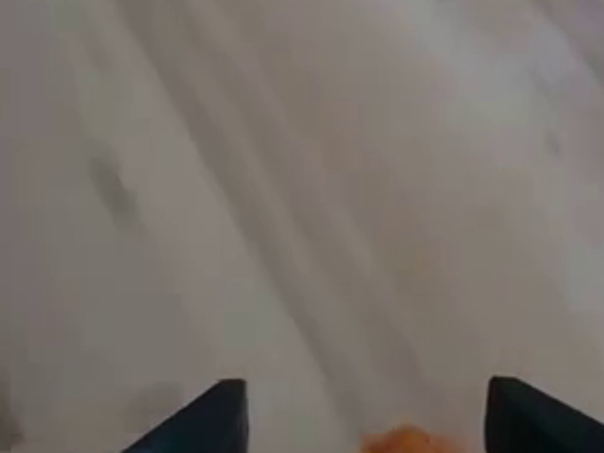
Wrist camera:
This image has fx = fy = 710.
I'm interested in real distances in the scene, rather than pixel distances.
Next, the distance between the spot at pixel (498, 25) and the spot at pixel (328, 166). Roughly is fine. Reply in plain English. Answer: About 0.08 m.
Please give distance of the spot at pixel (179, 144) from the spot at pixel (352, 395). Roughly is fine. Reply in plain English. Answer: Straight line: 0.08 m.
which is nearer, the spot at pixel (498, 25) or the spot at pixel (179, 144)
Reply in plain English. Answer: Going with the spot at pixel (179, 144).
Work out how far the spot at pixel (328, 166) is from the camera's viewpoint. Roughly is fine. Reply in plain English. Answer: Looks like 0.18 m.
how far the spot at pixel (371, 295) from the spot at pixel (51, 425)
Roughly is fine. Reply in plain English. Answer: Straight line: 0.08 m.
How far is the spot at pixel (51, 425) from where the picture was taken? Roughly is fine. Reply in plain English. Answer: Its depth is about 0.14 m.
